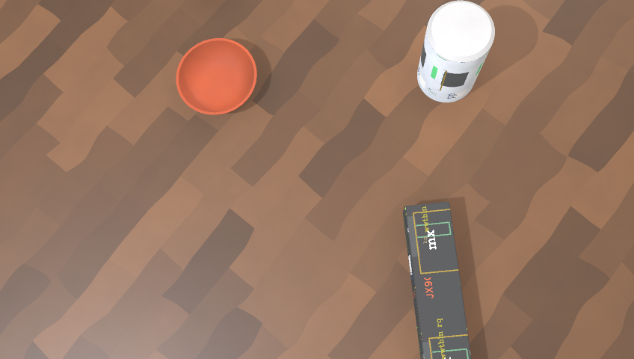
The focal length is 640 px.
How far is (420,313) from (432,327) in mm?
19

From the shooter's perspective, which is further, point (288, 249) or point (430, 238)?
point (288, 249)

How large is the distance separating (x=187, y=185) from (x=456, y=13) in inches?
13.74

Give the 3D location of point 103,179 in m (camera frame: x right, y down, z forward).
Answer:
(-0.248, 0.000, 0.742)

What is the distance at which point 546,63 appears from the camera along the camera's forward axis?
73.8 centimetres

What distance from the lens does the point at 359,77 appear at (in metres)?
0.750

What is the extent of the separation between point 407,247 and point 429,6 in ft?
0.958

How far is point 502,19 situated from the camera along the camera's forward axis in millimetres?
755

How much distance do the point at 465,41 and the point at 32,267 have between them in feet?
1.744

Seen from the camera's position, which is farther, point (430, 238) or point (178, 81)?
point (178, 81)

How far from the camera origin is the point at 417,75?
735 mm

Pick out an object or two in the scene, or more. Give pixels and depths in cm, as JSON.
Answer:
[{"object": "bowl", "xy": [216, 76], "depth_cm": 75.8}, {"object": "can", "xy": [454, 50], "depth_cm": 62.0}]

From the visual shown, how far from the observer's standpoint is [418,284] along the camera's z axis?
2.146ft

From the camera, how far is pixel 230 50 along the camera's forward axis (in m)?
0.752

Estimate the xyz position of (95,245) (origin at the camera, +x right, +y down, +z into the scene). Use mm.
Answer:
(-251, 75, 725)

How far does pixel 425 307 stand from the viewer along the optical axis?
25.53 inches

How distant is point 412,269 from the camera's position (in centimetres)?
66.4

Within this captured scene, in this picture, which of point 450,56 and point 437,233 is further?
point 437,233
